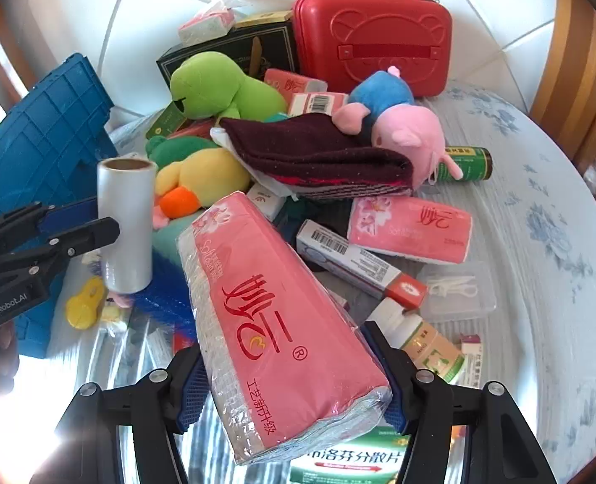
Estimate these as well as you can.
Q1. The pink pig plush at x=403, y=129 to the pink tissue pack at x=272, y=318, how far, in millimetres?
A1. 236 millimetres

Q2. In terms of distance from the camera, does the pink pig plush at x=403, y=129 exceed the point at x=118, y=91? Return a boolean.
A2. False

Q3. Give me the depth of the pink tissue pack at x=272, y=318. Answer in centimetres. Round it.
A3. 8 centimetres

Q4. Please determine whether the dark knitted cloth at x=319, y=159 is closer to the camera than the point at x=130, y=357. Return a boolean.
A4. True

